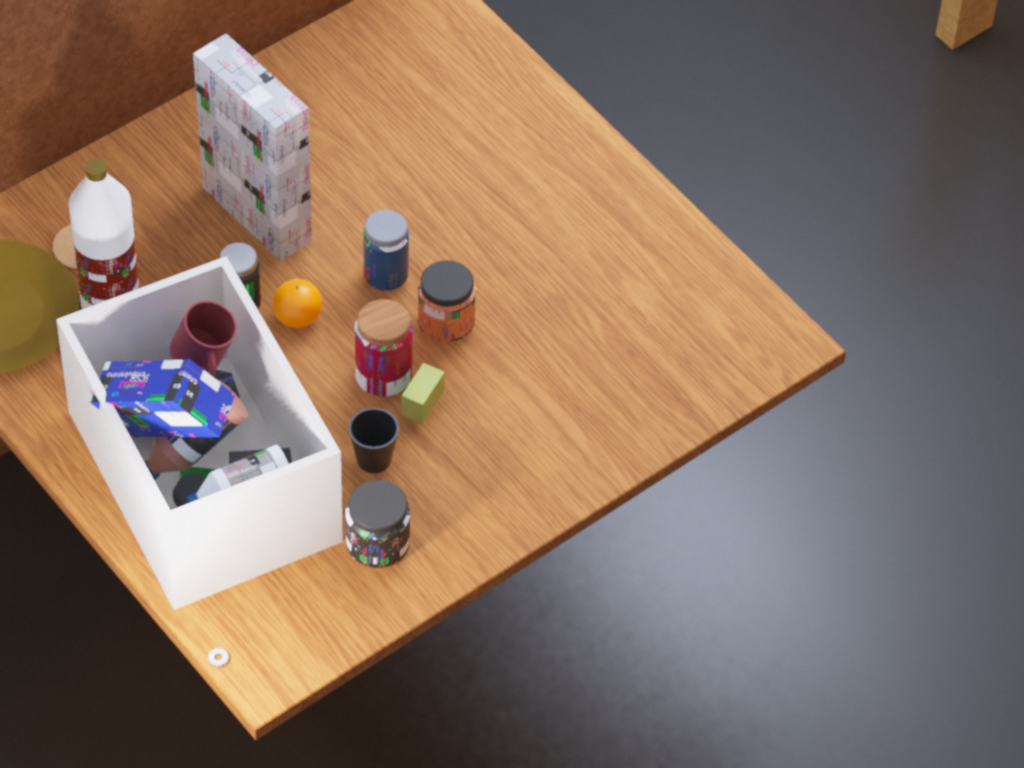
**Let me know the depth of the jar at (383, 348).
[A] 36.1 feet
[B] 23.8 feet
[C] 54.6 feet
[D] 15.7 feet**
D

**Depth estimate for the bottle at (102, 237), please.
[A] 3.6 feet
[B] 7.6 feet
[C] 32.7 feet
[D] 15.7 feet**
D

**Could you check if the box at (254, 146) is closer to the camera than 8 feet?
[A] Yes
[B] No**
B

**Less than 40 feet from the camera: is that where the point at (24, 35) is?
[A] Yes
[B] No**
A

